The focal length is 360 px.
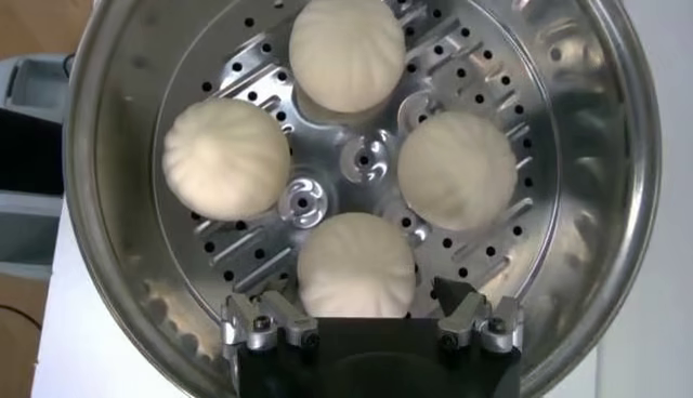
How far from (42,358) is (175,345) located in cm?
32.2

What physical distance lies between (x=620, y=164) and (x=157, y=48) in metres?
0.273

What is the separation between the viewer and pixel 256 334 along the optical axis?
0.142m

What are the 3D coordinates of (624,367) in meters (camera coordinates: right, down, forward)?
(0.294, 0.179, 0.377)

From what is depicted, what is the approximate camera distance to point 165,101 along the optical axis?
238mm

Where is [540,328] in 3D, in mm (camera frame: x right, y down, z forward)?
(104, 70, 193)

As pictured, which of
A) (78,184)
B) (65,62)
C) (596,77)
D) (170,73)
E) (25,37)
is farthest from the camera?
(25,37)

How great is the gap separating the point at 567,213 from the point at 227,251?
222 mm

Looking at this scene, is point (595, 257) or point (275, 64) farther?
point (275, 64)

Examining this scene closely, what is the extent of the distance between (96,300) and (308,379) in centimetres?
35.4

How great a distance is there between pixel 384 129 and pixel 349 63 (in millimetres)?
55

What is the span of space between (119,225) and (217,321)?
0.088 meters

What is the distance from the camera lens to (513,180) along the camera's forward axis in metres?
0.216

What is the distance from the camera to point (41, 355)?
1.203 ft

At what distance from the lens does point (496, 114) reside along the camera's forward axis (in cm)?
24.9

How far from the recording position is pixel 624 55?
186 millimetres

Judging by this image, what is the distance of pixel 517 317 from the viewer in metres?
0.158

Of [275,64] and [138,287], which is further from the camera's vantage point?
[275,64]

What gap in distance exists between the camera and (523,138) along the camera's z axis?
24.8 centimetres

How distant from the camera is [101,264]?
0.537 ft

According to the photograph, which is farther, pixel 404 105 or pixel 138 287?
pixel 404 105

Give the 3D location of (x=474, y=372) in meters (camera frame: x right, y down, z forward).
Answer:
(0.047, 0.064, 0.132)

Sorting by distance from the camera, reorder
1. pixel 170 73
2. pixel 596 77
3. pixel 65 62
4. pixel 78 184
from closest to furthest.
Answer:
pixel 78 184 → pixel 596 77 → pixel 170 73 → pixel 65 62
